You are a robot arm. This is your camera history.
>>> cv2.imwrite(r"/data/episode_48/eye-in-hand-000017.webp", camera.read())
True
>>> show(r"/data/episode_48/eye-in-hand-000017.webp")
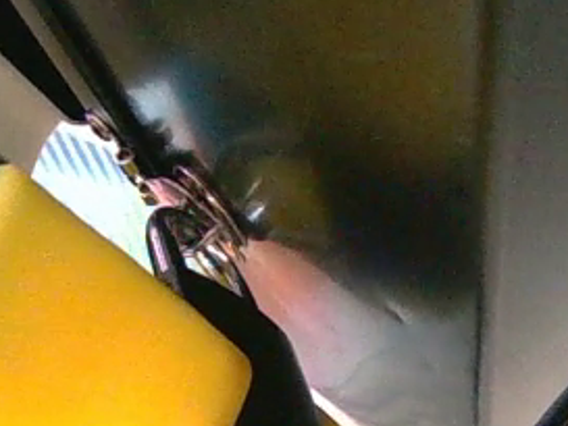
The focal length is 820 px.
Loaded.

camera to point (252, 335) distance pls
10.9 cm
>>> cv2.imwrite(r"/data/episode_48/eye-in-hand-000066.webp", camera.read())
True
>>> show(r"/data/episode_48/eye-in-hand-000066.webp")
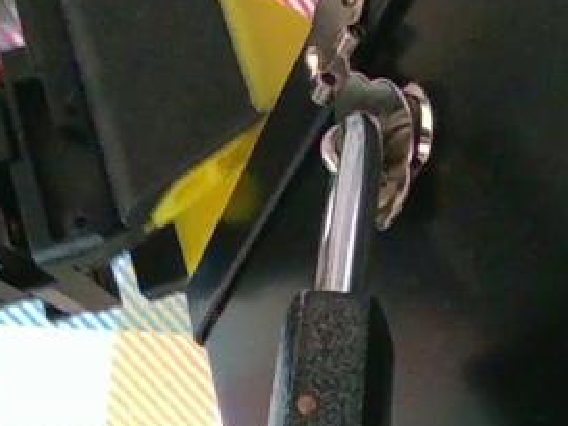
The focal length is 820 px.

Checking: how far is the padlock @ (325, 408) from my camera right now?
8.0 cm
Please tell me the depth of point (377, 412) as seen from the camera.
8.3 cm
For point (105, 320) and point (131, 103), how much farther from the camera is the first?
42.3 cm
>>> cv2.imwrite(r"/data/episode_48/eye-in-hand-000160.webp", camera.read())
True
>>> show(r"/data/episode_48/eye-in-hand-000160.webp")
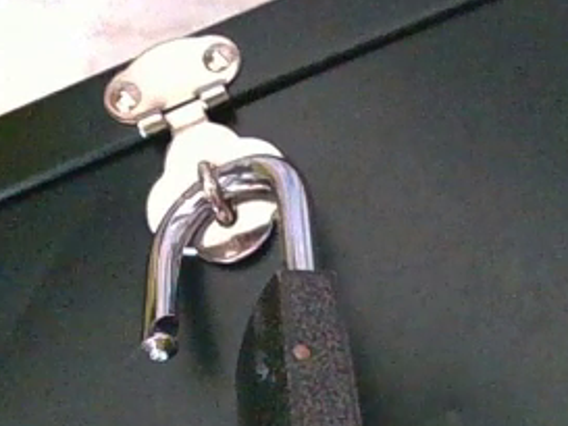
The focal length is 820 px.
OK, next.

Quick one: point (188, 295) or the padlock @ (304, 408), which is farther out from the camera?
point (188, 295)
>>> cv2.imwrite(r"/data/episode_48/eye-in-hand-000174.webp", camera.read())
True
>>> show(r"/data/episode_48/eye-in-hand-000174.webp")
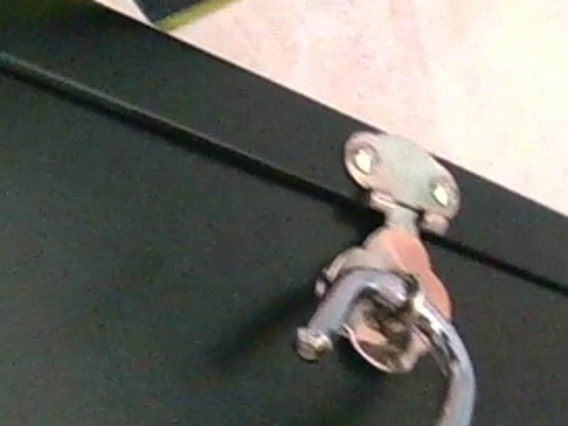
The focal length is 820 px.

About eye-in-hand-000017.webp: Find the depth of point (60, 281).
9.3 cm
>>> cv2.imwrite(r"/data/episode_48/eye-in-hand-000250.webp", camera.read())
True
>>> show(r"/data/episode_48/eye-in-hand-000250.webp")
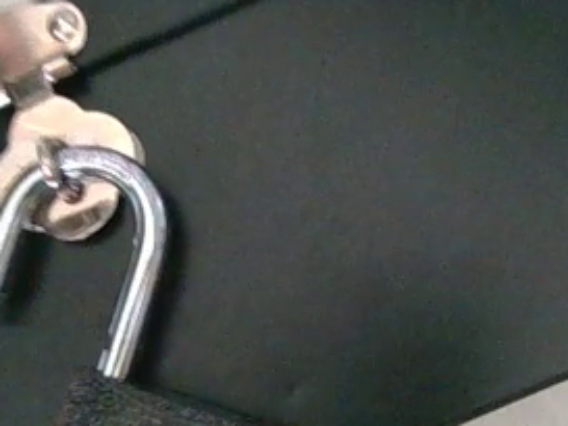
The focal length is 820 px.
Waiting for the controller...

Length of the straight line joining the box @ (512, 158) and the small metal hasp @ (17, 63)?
7.7 cm
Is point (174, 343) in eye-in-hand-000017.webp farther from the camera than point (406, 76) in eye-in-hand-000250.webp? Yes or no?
no
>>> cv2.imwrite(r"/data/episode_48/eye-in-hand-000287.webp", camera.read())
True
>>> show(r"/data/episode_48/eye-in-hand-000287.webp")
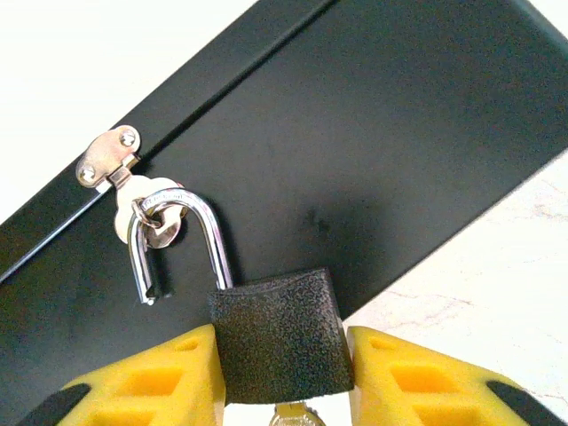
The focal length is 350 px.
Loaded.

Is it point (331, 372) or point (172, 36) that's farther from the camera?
point (172, 36)
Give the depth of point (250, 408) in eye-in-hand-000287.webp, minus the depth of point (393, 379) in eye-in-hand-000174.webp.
14.2 cm
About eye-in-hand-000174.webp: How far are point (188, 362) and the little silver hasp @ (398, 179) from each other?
4.9 cm
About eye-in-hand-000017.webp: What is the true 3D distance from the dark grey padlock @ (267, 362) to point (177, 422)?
1.7 cm
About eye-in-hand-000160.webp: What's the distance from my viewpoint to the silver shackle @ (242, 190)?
12.3 cm
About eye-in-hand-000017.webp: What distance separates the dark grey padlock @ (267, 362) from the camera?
10.5 cm
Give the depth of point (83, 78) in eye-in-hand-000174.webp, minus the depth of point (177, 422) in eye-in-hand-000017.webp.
2.2 cm
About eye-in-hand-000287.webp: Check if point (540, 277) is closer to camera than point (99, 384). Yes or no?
no
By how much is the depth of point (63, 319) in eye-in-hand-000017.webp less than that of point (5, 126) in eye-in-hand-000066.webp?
8.9 cm
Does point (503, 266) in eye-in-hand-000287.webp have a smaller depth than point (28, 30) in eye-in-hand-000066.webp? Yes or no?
no
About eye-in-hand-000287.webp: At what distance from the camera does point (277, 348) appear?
8.2 cm
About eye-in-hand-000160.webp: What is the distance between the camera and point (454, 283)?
11.9 cm
